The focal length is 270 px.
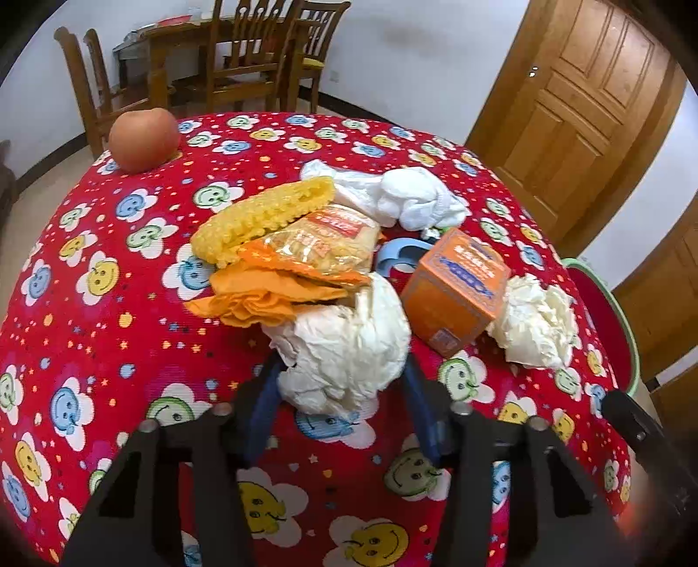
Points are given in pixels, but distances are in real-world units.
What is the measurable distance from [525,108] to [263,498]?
1.912m

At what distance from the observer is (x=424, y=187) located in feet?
0.548

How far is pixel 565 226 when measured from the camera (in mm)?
1293

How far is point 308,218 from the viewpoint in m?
0.117

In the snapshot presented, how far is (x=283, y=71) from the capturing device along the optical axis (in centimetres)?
100.2

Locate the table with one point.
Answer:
(109,305)

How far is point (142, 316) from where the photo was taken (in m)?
0.114

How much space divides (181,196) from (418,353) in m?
0.198

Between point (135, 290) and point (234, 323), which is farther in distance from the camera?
point (135, 290)

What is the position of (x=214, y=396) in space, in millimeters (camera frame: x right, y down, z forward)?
(-59, 49, 104)

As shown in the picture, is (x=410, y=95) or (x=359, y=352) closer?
(x=359, y=352)

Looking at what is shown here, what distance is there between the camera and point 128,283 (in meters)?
0.121

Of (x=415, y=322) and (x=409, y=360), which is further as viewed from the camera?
(x=415, y=322)

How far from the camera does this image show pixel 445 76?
3.696ft

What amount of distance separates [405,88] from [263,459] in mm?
1890

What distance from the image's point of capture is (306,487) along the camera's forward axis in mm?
88

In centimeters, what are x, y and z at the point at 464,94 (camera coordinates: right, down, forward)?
(68.3, -112.2, 113.6)

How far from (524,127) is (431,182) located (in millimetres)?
1707
